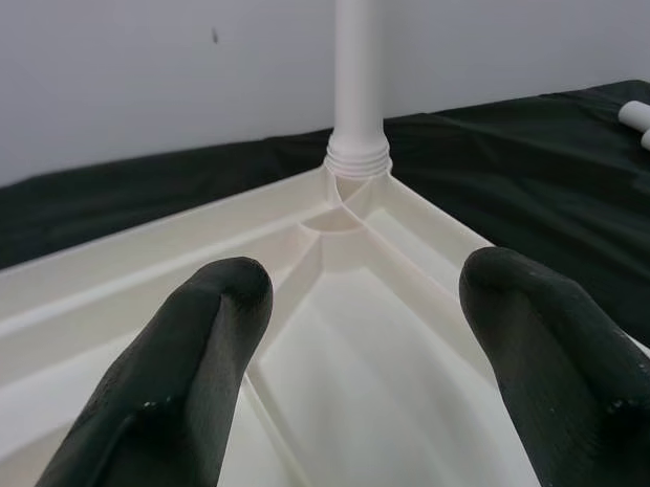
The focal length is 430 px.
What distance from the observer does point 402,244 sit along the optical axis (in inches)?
13.28

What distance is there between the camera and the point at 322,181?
1.125 ft

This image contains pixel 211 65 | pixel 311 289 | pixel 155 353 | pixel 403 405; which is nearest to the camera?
pixel 155 353

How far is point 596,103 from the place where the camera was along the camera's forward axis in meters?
0.564

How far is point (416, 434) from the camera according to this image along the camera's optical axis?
220mm

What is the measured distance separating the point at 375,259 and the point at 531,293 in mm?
234

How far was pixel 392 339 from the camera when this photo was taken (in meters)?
0.270

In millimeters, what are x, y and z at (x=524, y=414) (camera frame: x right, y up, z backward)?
(36, -31, -76)

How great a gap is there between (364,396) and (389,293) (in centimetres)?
7.9

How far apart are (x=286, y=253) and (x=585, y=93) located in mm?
524

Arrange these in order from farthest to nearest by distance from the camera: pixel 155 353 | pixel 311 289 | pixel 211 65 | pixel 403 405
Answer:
pixel 211 65 > pixel 311 289 > pixel 403 405 > pixel 155 353

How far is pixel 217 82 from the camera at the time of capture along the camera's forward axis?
39.5cm

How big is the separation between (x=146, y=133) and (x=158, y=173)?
0.127ft

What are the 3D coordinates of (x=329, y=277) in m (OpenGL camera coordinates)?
(0.004, -0.026, -0.319)

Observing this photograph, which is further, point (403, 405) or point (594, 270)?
point (594, 270)

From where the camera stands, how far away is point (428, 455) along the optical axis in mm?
210

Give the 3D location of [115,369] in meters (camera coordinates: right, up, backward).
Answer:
(-0.031, -0.019, -0.063)

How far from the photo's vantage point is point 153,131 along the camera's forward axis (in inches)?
15.70

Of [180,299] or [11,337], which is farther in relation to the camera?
[11,337]

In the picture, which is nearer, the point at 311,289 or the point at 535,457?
the point at 535,457

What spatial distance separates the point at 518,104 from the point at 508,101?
0.015 m

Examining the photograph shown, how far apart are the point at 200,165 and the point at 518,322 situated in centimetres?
39.0

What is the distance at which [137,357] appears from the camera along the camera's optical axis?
0.062 meters
